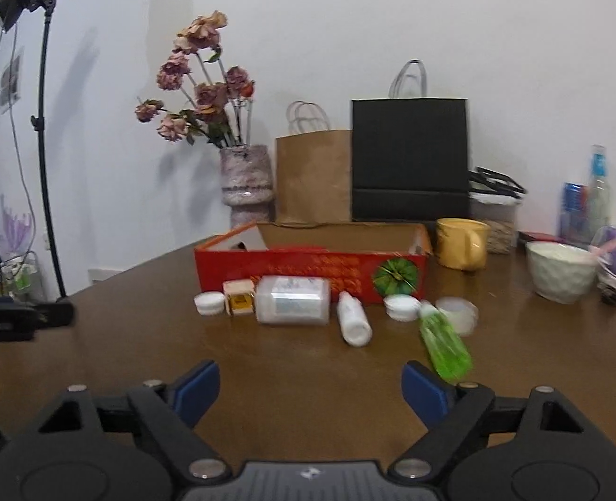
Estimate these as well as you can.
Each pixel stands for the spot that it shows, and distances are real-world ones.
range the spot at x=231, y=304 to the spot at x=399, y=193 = 44.5 cm
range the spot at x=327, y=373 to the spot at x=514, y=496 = 27.4 cm
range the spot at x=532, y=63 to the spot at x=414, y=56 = 29.2 cm
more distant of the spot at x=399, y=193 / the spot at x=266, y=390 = the spot at x=399, y=193
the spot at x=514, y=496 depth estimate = 4.0 cm
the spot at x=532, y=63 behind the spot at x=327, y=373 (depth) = 31.1 cm
